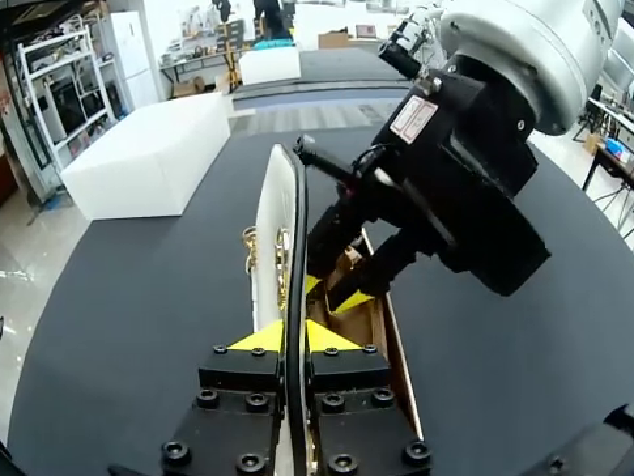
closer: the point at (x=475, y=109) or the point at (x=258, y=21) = the point at (x=475, y=109)
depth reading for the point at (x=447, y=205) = 0.3 ft
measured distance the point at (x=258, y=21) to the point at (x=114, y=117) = 9.4 ft
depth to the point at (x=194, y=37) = 13.0 ft
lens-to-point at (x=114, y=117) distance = 9.7 ft
